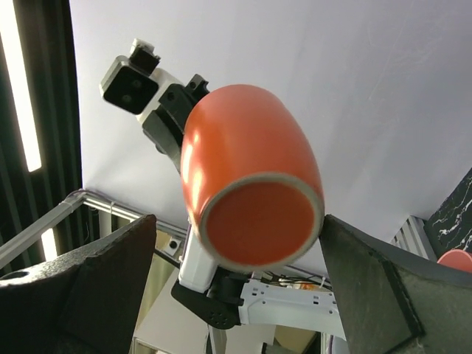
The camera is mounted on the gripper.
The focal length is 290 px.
the orange-red mug located at [251, 181] est. width: 6.7 centimeters
